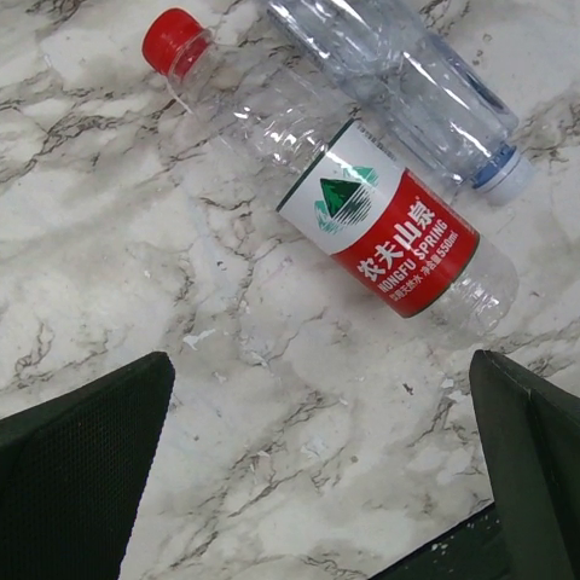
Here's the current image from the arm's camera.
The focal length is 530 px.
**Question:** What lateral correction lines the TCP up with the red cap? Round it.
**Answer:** Left 8cm.

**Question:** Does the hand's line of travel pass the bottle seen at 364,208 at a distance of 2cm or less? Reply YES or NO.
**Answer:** NO.

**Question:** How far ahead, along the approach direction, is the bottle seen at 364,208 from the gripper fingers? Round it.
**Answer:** 11cm.

